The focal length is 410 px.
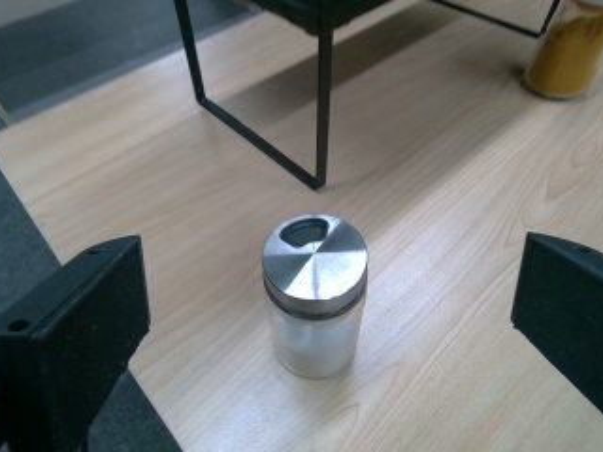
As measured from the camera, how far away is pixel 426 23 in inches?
31.33

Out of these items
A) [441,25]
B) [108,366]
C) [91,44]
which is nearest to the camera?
[108,366]

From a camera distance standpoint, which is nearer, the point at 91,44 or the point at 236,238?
the point at 236,238

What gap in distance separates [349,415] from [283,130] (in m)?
0.39

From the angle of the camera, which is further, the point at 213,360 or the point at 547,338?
the point at 213,360

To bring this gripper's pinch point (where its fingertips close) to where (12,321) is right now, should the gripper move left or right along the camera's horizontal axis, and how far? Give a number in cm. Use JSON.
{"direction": "left", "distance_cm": 5.0}

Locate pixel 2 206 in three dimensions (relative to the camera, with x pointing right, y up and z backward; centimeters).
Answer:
(-104.9, 7.0, -138.8)

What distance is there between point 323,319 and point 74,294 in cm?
22.9

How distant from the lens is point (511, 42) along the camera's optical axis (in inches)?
29.25

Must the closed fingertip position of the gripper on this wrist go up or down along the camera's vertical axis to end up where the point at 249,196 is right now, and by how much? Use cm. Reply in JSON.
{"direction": "up", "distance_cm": 4.4}

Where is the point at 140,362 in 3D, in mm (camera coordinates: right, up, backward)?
(-149, -127, -372)

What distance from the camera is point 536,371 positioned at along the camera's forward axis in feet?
1.21

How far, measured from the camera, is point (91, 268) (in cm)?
7.7

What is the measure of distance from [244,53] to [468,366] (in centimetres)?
62.4

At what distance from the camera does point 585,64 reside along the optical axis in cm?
56.7

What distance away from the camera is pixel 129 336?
0.08m

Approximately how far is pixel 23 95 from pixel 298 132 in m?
1.59

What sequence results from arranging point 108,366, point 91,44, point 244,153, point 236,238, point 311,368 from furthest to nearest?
point 91,44 > point 244,153 > point 236,238 > point 311,368 > point 108,366

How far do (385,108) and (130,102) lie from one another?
1.310ft

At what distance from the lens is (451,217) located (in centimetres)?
48.4

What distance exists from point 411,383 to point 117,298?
1.098 ft

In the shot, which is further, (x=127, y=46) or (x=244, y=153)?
(x=127, y=46)

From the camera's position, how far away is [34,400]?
6.0 cm

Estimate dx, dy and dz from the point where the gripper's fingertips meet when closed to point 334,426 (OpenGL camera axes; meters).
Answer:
(0.022, -0.159, -0.225)

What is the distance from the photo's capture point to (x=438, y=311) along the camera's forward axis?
40.6cm

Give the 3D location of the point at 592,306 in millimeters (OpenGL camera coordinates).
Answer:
(56, -16, -81)

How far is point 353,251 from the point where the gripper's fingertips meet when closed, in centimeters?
17.9
